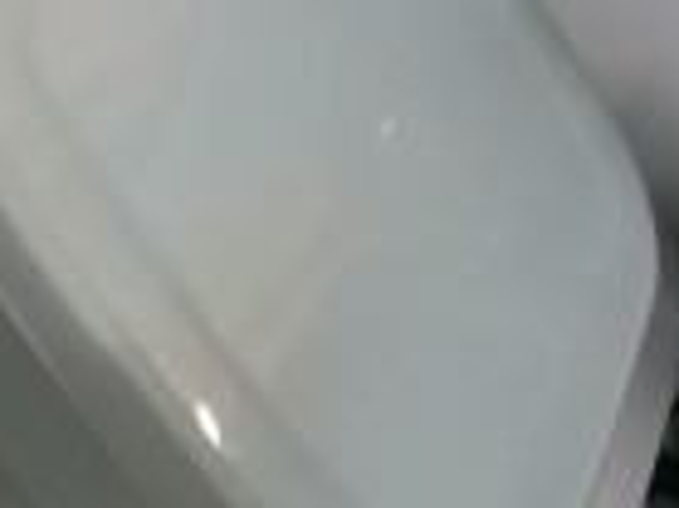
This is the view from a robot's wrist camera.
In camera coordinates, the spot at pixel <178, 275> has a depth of eleven centimetres.
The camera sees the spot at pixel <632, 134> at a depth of thirty-seven centimetres.
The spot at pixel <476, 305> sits fifteen centimetres from the camera.
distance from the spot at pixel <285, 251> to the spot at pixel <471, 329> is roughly three centimetres
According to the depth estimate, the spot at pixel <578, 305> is seventeen centimetres from the camera.
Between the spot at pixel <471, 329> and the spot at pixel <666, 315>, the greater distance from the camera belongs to the spot at pixel <666, 315>.
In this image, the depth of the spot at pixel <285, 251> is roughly twelve centimetres.
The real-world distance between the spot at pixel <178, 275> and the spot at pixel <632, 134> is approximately twenty-eight centimetres.
